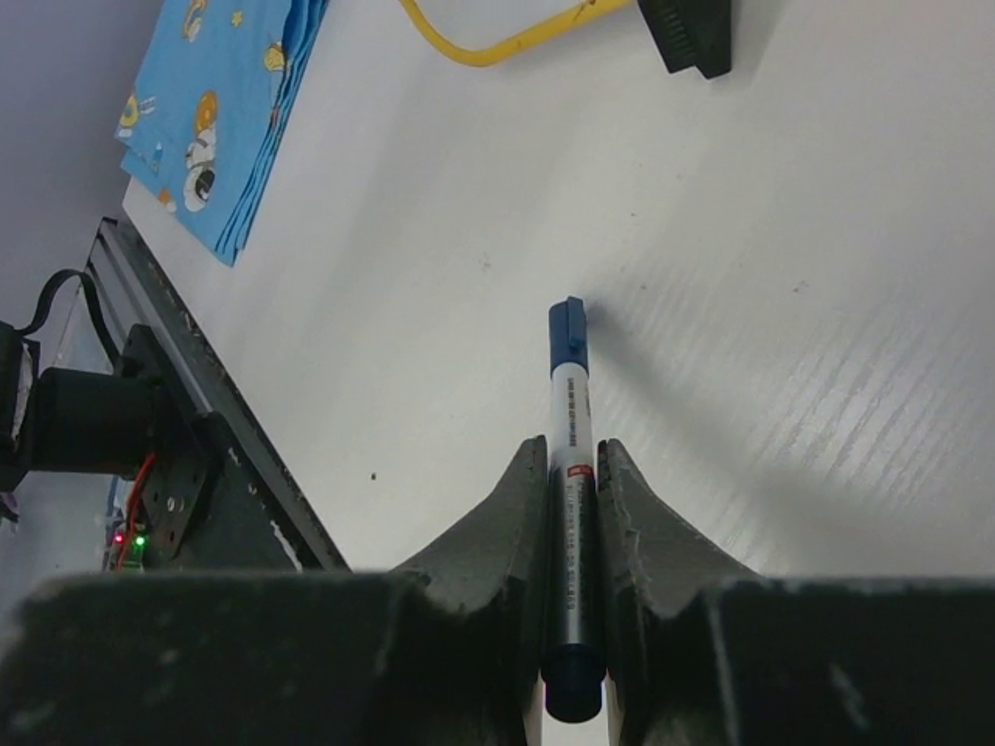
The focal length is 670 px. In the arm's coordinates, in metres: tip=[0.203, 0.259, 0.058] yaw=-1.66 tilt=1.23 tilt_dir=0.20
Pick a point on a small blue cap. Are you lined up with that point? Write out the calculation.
Small blue cap: pixel (565, 311)
Going straight down, the gripper lands at: (692, 469)
Offset right in the picture ~ -0.029 m
Offset up in the picture ~ 0.048 m
Picture right, in the arm's axes = (cos(yaw), sin(yaw)) = (cos(-1.66), sin(-1.66)) = (-0.089, -0.996)
Picture up, in the arm's axes = (-sin(yaw), cos(yaw)) = (0.996, -0.089)
Move = offset right * picture right + offset up * picture up = -0.029 * (-0.089, -0.996) + 0.048 * (0.996, -0.089) = (0.050, 0.025) m
New position = tip + move = (0.203, 0.259) + (0.050, 0.025) = (0.253, 0.284) m
Length of the move = sqrt(0.050**2 + 0.025**2) = 0.056 m
Lined up (within 0.02 m)? 0.056 >= 0.02, so no
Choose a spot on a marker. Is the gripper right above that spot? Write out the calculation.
Marker: pixel (574, 644)
Going straight down, the gripper lands at: (692, 469)
Offset right in the picture ~ 0.028 m (measured parallel to the ground, though from here the point appears left of the landing spot)
Offset up in the picture ~ -0.034 m
Picture right, in the arm's axes = (cos(yaw), sin(yaw)) = (cos(-1.66), sin(-1.66)) = (-0.089, -0.996)
Picture up, in the arm's axes = (-sin(yaw), cos(yaw)) = (0.996, -0.089)
Move = offset right * picture right + offset up * picture up = 0.028 * (-0.089, -0.996) + (-0.034) * (0.996, -0.089) = (-0.036, -0.025) m
New position = tip + move = (0.203, 0.259) + (-0.036, -0.025) = (0.167, 0.234) m
Length of the move = sqrt((-0.036)**2 + (-0.025)**2) = 0.044 m
Lined up (within 0.02 m)? 0.044 >= 0.02, so no
